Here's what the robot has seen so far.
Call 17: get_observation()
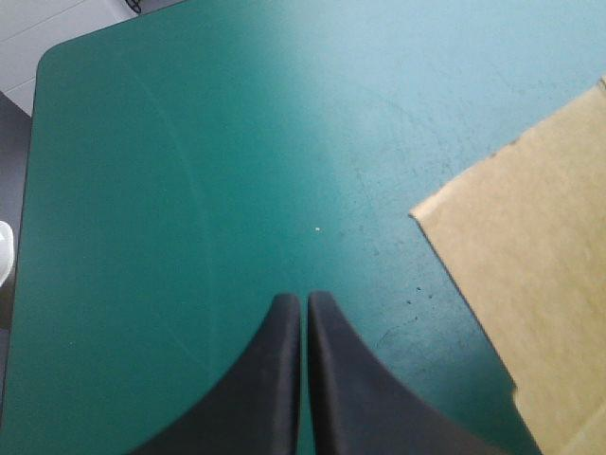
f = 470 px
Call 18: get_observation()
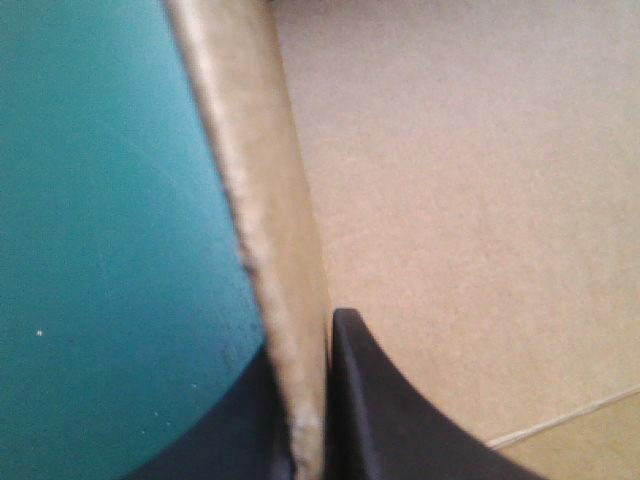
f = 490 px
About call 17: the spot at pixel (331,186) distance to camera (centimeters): 43.1
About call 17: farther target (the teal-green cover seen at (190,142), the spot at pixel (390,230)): teal-green cover seen at (190,142)
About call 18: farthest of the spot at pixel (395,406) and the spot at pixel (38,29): spot at pixel (38,29)
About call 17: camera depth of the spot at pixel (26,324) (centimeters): 44.2
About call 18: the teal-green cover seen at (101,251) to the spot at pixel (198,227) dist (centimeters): 7.1
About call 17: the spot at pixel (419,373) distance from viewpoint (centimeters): 34.6
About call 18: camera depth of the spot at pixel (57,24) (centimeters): 41.3
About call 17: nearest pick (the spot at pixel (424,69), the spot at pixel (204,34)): spot at pixel (424,69)
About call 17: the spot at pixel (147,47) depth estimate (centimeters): 57.3
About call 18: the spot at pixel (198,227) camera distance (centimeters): 36.8
